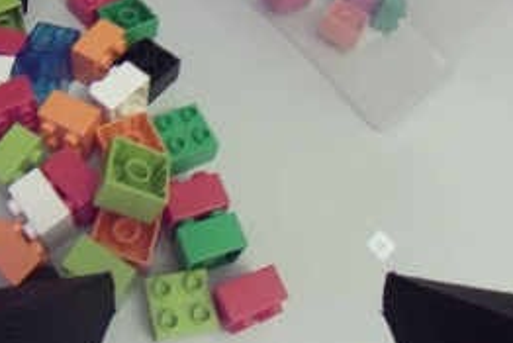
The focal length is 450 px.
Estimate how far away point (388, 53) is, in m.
0.265
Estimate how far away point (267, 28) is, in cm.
34.0
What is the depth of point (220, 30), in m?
0.326
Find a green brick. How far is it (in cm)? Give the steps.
Position in the image: (179, 293)
Endpoints: (149, 309), (211, 298)
Size in the image = sqrt((211 - 149)^2 + (309 - 298)^2) = 63 px
Real size: about 3.1 cm
Depth = focal length * real size / size in the image = 450 * 3.1 / 63 = 22.1 cm
